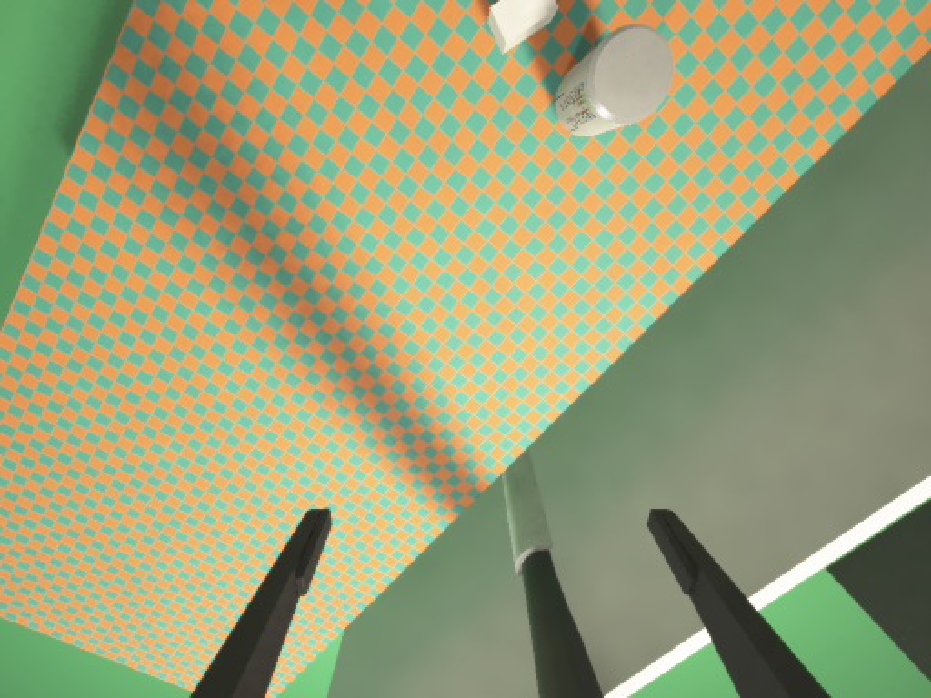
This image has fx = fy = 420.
The can sits 33.8 centimeters from the gripper's fingertips.
From the fingertips, the distance to the block comes to 42.5 centimeters.
Counting only the direction the gripper points, the spot at pixel (584, 269) is ahead of the jaw tips by 40.0 centimeters.
To be level with the spot at pixel (337, 309), the gripper must still advance 40.1 centimeters.
Laterally, the spot at pixel (584, 269) lies away from the gripper tips by 14.0 centimeters to the right.
